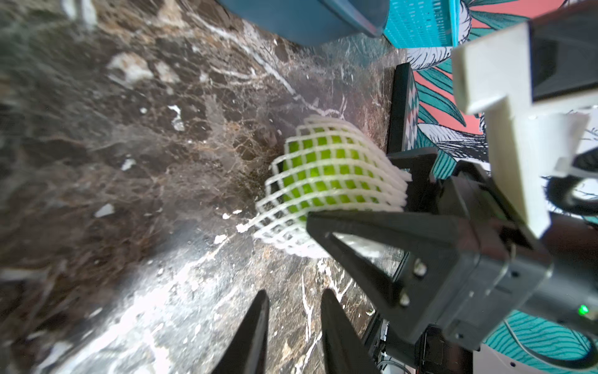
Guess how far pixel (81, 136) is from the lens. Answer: Close to 8.2 cm.
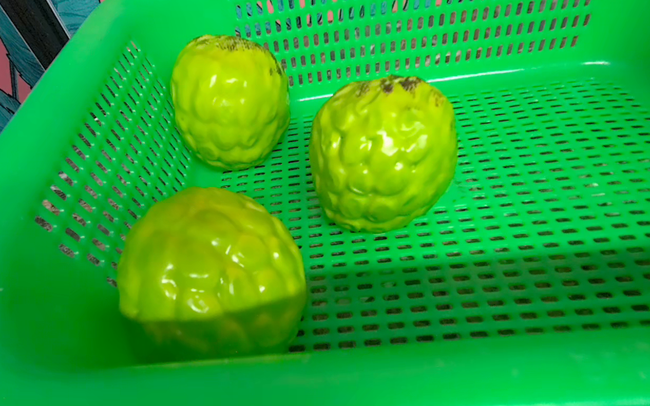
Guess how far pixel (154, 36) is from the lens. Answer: Close to 22.4 cm.
